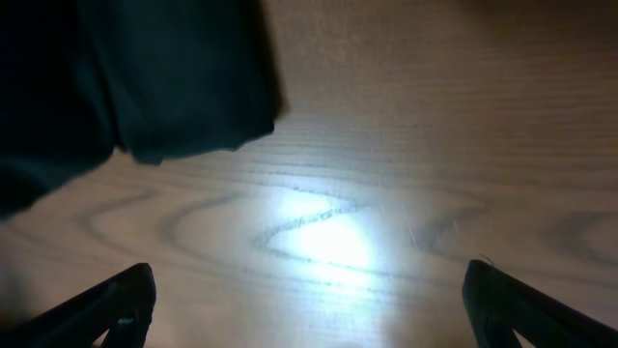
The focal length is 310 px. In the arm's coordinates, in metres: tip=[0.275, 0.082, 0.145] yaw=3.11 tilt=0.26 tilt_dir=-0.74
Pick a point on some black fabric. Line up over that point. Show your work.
Black fabric: pixel (136, 75)
Spot straight below the gripper: (347, 166)
Error right in the image ≈ -0.154 m
Error up in the image ≈ 0.066 m
Image right, in the arm's axes = (cos(yaw), sin(yaw)) = (cos(3.11), sin(3.11)) = (-1.000, 0.032)
Image up, in the arm's axes = (-sin(yaw), cos(yaw)) = (-0.032, -1.000)
Move = error right × image right + error up × image up = -0.154 × (-1.000, 0.032) + 0.066 × (-0.032, -1.000) = (0.152, -0.071) m
New position = tip + move = (0.275, 0.082) + (0.152, -0.071) = (0.427, 0.011) m
Length of the move = √(0.152² + (-0.071)²) = 0.168 m
Lined up before moving (within 0.02 m)? 0.168 ≥ 0.02, so no
